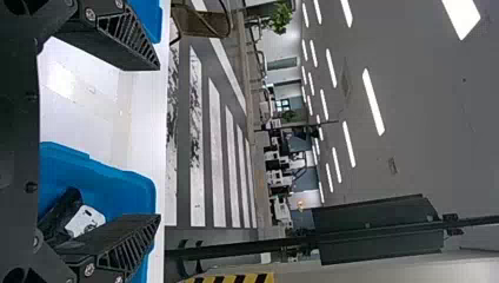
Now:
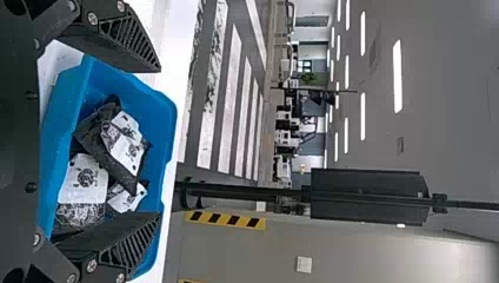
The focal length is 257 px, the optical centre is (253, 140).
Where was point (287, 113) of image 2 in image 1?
[275, 153]
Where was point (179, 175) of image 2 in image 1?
[172, 242]
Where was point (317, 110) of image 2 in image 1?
[303, 145]
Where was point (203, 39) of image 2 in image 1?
[180, 97]
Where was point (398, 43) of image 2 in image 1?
[366, 71]
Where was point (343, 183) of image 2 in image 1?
[347, 220]
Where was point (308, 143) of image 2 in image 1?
[301, 178]
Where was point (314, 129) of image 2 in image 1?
[304, 163]
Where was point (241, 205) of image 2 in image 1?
[245, 260]
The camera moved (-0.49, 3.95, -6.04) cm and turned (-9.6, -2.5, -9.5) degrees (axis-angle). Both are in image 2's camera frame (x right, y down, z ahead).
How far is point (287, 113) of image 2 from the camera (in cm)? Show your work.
Same point in image 1: (275, 153)
Lens distortion: small
Corrected for the turn = (275, 153) rotated by (9.6, 2.5, 9.5) degrees = (288, 114)
Parallax in x = 288 - 287 = 1 px, too small to triangulate
Depth by eye ≈ 972.2 cm
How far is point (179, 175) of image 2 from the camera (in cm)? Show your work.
Same point in image 1: (172, 242)
Lens distortion: small
Corrected for the turn = (172, 242) rotated by (9.6, 2.5, 9.5) degrees = (176, 181)
Parallax in y = 181 - 175 = 6 px, too small to triangulate
Depth by eye ≈ 238.2 cm
